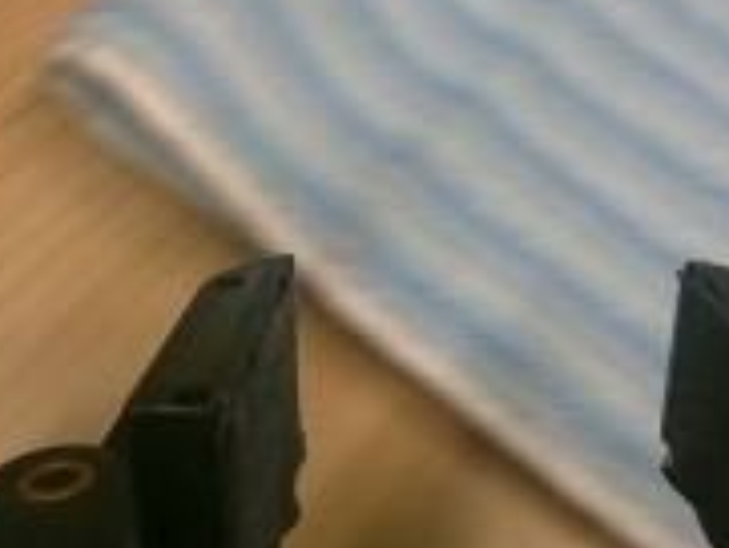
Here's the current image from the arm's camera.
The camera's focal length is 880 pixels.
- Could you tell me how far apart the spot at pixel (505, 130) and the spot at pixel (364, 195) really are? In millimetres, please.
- about 34 mm
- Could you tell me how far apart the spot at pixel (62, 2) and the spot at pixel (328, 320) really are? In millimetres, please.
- about 88 mm
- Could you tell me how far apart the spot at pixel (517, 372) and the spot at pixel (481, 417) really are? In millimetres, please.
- about 11 mm
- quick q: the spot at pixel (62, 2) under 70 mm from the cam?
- nope
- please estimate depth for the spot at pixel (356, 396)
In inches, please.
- about 6.0 in
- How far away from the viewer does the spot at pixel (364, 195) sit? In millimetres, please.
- about 169 mm
